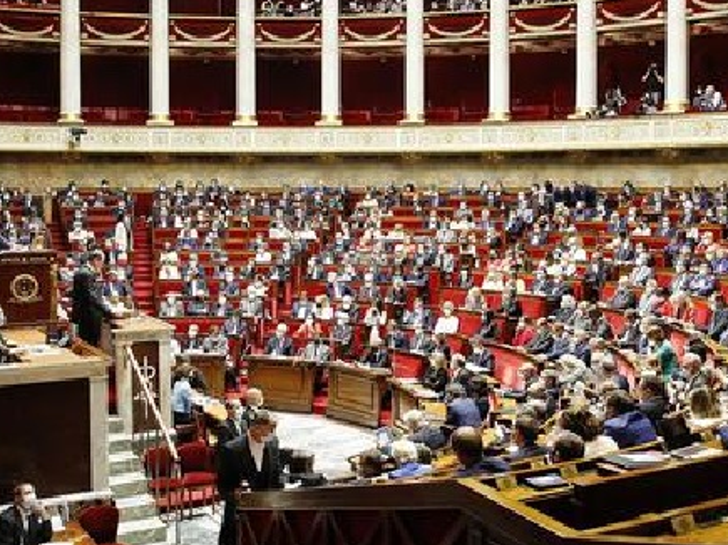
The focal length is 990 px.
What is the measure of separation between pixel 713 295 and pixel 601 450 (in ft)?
29.6

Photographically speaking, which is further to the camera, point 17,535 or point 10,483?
point 10,483

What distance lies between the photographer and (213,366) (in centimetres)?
1807

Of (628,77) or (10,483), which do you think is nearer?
(10,483)

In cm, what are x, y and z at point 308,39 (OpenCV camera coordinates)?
(-173, -732, 3094)

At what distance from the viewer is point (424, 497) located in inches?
188

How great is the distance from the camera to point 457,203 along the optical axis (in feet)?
83.2

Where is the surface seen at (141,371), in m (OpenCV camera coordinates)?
(-2.88, 1.29, 12.99)

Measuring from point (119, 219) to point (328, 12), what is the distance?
10.8 meters

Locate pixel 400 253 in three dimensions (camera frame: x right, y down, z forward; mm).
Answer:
(805, -423, 21594)

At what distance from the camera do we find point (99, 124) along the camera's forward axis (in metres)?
29.4

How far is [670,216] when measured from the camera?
20396mm

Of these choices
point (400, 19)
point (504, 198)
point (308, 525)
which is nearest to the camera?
point (308, 525)

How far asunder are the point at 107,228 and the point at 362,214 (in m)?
6.35

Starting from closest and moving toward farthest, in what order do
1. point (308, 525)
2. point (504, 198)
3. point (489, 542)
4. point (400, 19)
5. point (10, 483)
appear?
point (489, 542) < point (308, 525) < point (10, 483) < point (504, 198) < point (400, 19)

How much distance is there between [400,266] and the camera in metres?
21.1

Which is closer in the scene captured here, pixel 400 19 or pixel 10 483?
pixel 10 483

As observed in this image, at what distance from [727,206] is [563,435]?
15292 millimetres

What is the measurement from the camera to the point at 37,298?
548 inches

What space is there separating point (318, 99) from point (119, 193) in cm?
928

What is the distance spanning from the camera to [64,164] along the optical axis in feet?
96.3

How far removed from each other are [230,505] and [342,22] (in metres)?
23.4

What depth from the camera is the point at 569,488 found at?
4565mm
